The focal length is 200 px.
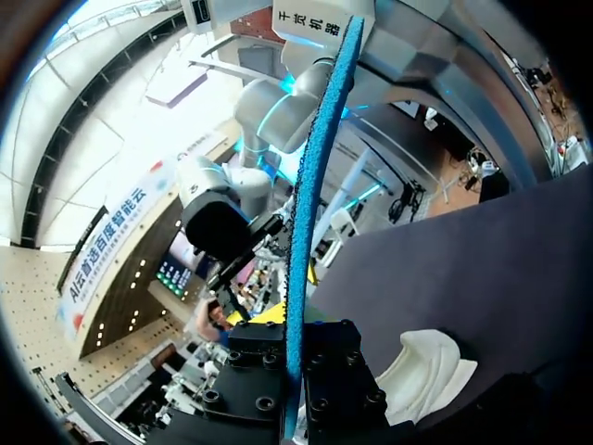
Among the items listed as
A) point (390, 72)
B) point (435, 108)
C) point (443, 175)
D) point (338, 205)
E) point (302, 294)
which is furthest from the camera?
point (338, 205)

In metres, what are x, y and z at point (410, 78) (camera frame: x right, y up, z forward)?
(0.298, 0.382, 0.326)

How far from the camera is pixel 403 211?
219.5 cm

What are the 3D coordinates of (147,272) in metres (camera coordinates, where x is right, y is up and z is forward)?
(-5.378, -1.646, 5.567)

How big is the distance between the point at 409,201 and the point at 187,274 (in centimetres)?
703.1

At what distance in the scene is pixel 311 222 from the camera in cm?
6.1

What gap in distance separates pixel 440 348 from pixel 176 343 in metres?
8.123

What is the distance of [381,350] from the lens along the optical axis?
31.5cm

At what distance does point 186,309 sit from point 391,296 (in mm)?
7696

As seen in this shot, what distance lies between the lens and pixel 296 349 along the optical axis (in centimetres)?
6.2

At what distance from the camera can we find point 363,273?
63.8 cm

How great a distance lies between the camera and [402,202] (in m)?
2.275

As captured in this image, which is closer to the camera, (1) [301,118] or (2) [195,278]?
(1) [301,118]

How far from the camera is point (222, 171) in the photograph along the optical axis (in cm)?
36.5

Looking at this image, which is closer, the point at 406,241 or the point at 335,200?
the point at 406,241

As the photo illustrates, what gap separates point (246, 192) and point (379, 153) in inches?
93.94

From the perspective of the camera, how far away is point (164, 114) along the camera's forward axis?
367.3 cm

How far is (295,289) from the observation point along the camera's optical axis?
0.205ft

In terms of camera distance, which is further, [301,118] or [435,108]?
[435,108]

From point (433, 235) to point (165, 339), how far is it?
8248 millimetres

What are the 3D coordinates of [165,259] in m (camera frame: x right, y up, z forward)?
(-4.802, -1.188, 6.078)

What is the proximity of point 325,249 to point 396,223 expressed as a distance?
5.046 feet

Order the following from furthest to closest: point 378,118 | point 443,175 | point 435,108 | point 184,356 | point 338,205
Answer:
point 184,356 → point 338,205 → point 443,175 → point 378,118 → point 435,108
